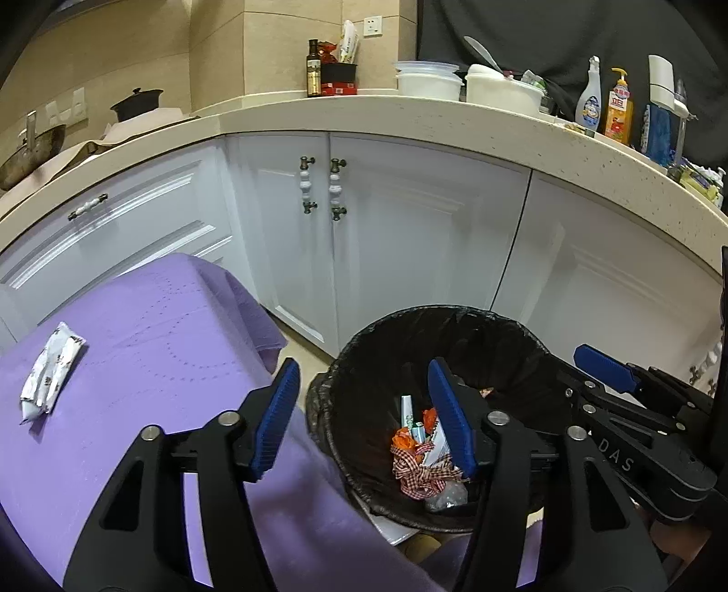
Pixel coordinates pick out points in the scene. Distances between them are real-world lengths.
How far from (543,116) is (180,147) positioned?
967mm

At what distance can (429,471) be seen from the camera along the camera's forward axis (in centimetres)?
27.3

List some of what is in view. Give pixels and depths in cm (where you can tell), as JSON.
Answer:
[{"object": "speckled countertop", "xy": [455, 123], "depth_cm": 28.1}, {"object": "yellow soap dispenser", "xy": [618, 109]}, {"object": "purple cloth", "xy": [150, 346], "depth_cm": 19.2}, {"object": "crumpled white wrapper", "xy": [50, 374]}, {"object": "black-lined trash bin", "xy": [410, 328], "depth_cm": 35.4}]

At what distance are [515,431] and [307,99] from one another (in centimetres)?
50.5

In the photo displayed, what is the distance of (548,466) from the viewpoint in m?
0.061

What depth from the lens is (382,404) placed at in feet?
1.151

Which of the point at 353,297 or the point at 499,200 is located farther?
the point at 353,297

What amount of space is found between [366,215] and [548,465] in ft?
1.545

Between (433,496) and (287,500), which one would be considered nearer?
(287,500)

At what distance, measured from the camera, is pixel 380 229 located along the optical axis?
0.485 metres

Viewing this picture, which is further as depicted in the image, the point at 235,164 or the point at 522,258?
the point at 235,164

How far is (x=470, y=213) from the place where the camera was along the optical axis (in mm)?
368

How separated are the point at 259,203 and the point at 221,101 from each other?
0.494 metres

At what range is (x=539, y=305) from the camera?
363 millimetres

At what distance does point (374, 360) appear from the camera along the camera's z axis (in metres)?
0.333

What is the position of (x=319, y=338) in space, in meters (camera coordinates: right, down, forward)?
(-0.141, 0.128, 0.834)

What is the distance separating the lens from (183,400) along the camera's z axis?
15.9 centimetres

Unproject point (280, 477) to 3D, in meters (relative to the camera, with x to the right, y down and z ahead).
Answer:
(-0.048, 0.103, 0.130)
